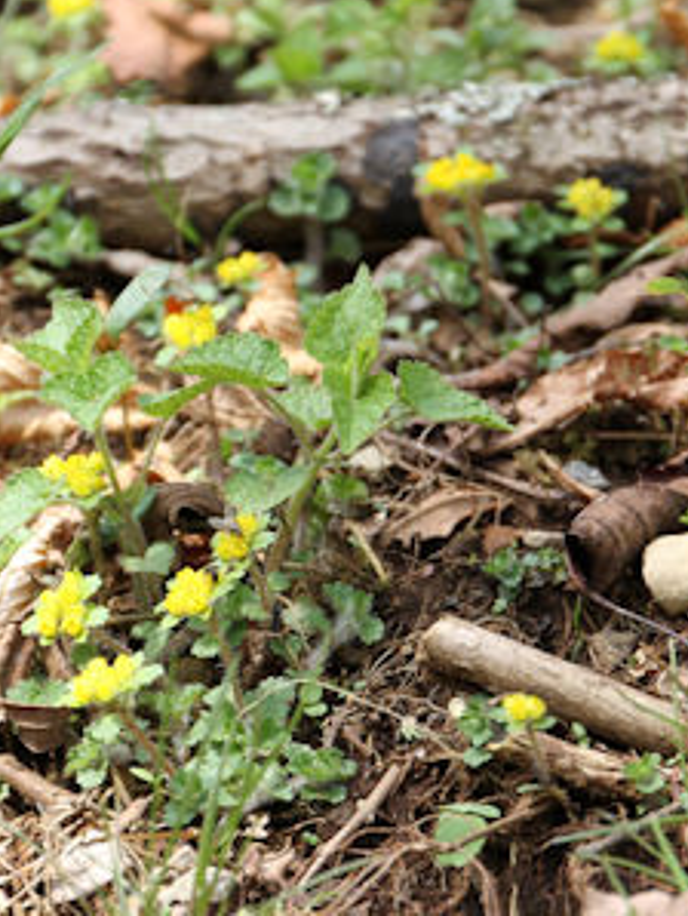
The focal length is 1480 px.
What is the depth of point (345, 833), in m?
1.804
